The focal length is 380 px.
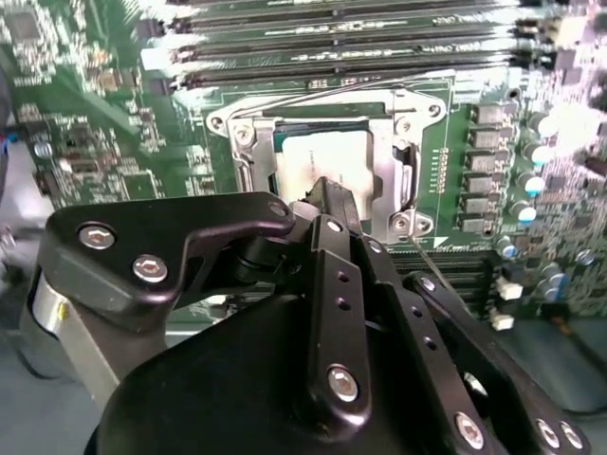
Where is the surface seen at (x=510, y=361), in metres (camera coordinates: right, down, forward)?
(0.057, 0.037, 0.101)

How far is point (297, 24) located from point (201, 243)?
0.100 m

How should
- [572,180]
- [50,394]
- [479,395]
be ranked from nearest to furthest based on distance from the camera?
[479,395], [572,180], [50,394]

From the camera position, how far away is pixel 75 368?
0.238ft

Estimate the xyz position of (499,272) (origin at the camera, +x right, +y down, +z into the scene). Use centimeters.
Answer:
(9.6, 2.3, 18.2)

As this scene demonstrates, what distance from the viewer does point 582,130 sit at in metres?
0.160

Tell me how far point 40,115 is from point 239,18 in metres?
0.106

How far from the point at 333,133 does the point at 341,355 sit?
0.110 meters

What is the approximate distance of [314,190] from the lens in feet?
0.532

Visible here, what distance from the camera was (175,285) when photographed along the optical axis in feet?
0.242

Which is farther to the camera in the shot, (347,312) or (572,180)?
(572,180)

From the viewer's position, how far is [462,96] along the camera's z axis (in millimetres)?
156

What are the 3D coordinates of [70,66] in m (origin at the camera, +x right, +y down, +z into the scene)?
(-0.101, -0.068, 0.161)

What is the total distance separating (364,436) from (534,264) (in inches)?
6.72

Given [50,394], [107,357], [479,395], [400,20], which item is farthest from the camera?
[50,394]

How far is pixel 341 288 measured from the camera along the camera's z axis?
3.54 inches

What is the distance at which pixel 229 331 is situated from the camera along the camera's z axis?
2.91 inches

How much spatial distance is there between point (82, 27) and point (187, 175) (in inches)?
2.90

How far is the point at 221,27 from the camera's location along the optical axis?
0.146m

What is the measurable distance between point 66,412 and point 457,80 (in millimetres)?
238

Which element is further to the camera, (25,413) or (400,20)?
(25,413)

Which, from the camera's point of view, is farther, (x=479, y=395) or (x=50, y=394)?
(x=50, y=394)

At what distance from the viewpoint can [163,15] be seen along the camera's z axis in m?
0.144
